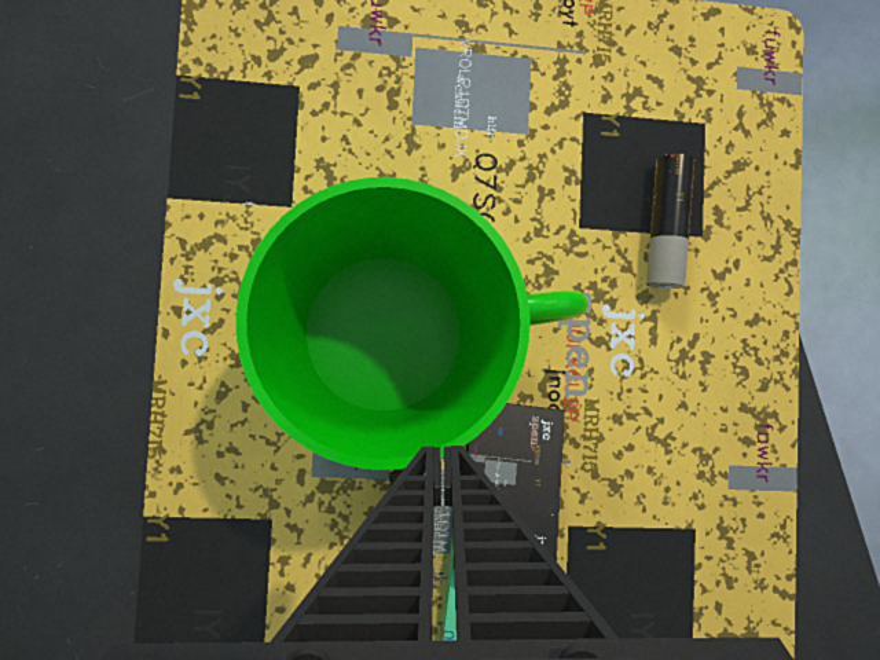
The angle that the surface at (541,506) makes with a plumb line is 80°.
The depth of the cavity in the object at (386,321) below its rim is 93 mm.
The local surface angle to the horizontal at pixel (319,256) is 84°.
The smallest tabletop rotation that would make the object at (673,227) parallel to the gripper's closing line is 84°.
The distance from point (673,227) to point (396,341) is 146 mm.
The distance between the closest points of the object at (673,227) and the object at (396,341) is 62 mm.
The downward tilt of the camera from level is 84°.
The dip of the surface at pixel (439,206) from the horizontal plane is 88°.
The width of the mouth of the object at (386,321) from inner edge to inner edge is 89 mm.
